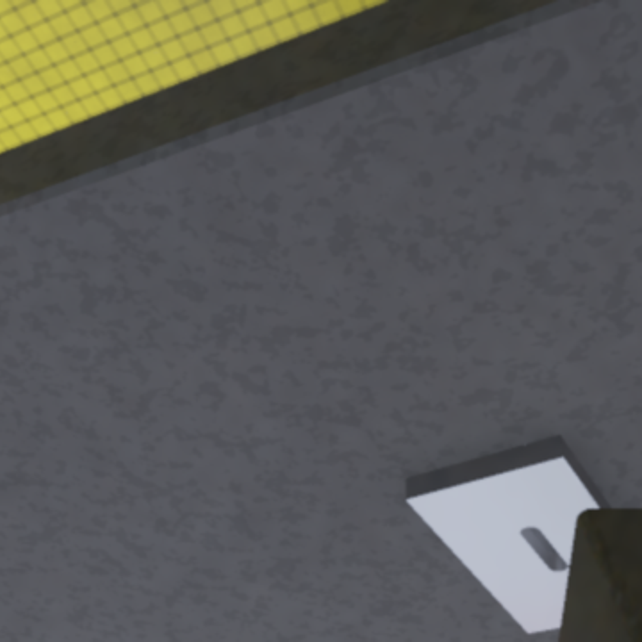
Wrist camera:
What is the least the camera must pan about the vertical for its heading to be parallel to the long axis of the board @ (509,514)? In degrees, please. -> approx. 35°
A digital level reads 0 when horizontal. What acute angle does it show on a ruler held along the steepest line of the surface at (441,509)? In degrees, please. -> approx. 0°
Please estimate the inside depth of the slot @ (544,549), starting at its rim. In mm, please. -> approx. 7 mm
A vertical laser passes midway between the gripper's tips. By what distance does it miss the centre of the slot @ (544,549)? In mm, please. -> approx. 194 mm
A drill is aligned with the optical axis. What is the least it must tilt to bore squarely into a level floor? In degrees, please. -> approx. 46°
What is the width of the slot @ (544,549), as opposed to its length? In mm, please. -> approx. 6 mm
